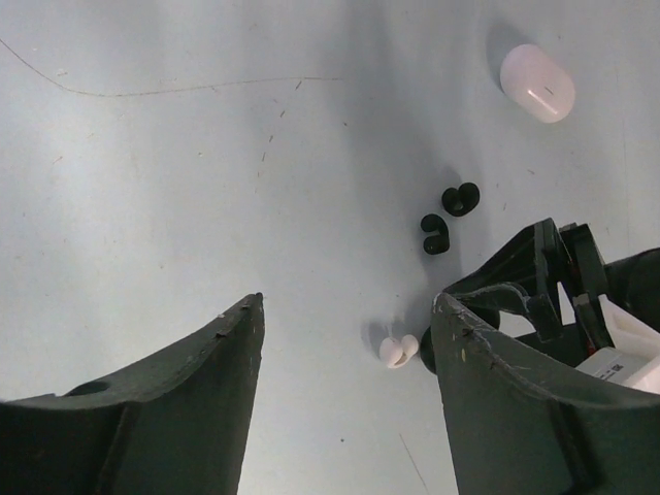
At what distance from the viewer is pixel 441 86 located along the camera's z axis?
293 millimetres

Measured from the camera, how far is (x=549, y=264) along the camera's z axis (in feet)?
0.73

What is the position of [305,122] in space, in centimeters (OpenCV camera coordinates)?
(-1.4, -7.2, 25.7)

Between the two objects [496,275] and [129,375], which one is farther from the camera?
[496,275]

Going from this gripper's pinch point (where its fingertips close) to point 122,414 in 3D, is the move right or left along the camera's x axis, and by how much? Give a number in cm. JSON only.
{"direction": "left", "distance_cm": 3.3}

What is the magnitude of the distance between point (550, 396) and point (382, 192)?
22.5 centimetres

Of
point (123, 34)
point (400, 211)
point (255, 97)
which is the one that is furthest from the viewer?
point (400, 211)

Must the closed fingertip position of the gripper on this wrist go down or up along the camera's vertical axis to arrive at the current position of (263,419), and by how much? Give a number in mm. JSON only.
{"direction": "down", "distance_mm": 82}

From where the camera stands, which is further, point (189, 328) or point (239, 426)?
point (189, 328)

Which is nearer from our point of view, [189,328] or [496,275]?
[189,328]

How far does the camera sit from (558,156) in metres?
0.34

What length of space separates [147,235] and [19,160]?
0.206 feet

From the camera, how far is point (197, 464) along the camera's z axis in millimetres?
86

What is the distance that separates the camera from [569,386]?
0.234 feet

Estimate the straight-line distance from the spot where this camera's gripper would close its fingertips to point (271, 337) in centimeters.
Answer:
12.2

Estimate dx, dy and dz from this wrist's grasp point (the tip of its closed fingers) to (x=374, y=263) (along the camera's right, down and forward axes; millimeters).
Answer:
(24, -9, 135)

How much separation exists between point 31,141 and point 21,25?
0.05 metres

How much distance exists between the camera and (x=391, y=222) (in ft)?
0.94

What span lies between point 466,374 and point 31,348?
205 mm

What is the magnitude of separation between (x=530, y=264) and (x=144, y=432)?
0.772ft

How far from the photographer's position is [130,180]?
0.22 metres

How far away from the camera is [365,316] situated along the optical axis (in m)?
0.28

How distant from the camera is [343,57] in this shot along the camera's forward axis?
26.3 cm

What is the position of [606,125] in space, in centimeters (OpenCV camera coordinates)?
(23.7, -10.5, 36.6)

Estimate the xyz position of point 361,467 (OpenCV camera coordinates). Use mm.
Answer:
(21, 147, 294)

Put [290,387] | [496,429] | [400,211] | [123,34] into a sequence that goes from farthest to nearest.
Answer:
[400,211], [290,387], [123,34], [496,429]

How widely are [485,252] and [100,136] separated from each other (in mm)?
254
